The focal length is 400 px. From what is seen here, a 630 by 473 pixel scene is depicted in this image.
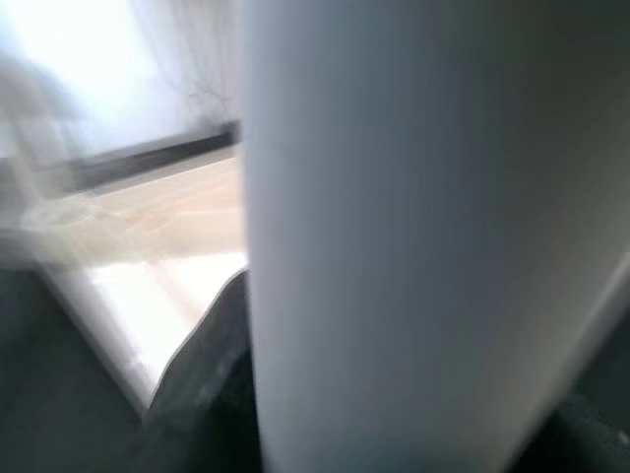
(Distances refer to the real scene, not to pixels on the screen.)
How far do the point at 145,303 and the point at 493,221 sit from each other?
22.8 centimetres

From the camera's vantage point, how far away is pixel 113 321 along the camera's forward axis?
224 millimetres

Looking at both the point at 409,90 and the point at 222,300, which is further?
the point at 222,300

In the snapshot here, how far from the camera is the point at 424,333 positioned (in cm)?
5.1

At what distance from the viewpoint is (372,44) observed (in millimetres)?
39

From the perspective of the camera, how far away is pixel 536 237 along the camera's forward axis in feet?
0.15

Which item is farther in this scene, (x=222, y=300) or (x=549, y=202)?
(x=222, y=300)

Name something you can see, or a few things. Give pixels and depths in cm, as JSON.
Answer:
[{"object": "leg", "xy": [395, 227], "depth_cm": 4.6}]

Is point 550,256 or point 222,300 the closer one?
point 550,256

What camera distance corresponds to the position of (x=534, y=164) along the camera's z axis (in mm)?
41

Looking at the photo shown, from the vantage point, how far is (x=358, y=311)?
0.05 meters

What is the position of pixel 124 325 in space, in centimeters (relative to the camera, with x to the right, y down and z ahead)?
(-10.7, 5.2, 22.2)

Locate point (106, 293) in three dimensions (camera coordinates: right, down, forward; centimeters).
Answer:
(-12.6, 3.7, 23.9)

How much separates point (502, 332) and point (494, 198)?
0.063ft

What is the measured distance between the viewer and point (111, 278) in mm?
247

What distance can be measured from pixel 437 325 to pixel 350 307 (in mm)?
11

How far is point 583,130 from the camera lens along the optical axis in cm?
4.0

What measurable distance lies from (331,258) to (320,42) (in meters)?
0.03
